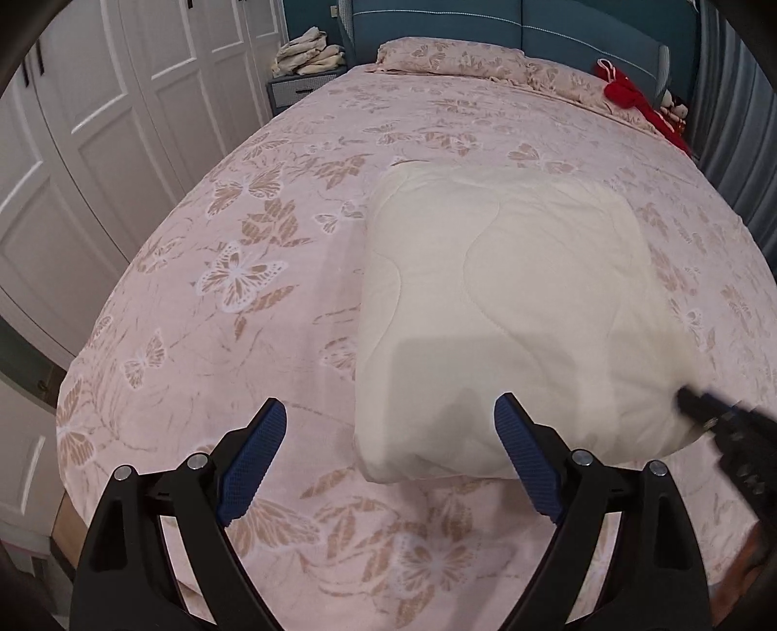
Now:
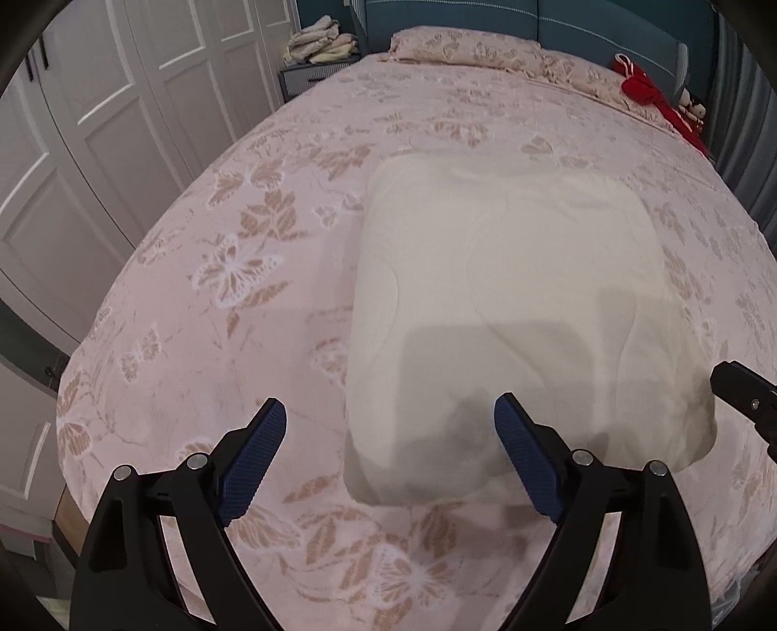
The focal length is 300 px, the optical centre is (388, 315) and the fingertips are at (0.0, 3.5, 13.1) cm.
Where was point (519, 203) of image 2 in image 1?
[512, 207]
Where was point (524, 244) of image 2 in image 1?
[520, 244]
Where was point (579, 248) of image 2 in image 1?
[568, 246]
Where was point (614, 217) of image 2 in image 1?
[600, 218]
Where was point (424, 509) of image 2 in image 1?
[440, 495]
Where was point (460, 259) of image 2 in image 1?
[464, 258]
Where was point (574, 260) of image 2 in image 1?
[564, 257]
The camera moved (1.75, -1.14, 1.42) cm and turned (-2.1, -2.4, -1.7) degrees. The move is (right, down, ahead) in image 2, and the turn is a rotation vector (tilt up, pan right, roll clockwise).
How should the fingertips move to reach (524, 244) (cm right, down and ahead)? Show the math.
Match in image 1: (520, 244)
Lens distortion: too large to triangulate
Depth ≈ 16.9 cm
Right of the camera ≈ 8.5 cm
Down from the camera ≈ -4.4 cm
Offset = (right, down, depth) - fingertips = (8.5, -4.4, 16.9) - (0.0, 3.5, 13.1) = (8.5, -7.9, 3.8) cm
Would closing now pinch that exact spot? no
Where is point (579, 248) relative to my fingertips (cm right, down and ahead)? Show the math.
Match in image 1: (568, 246)
Lens distortion: too large to triangulate
Depth ≈ 16.2 cm
Right of the camera ≈ 12.3 cm
Down from the camera ≈ -4.4 cm
Offset = (right, down, depth) - fingertips = (12.3, -4.4, 16.2) - (0.0, 3.5, 13.1) = (12.3, -7.9, 3.1) cm
Would closing now pinch that exact spot? no
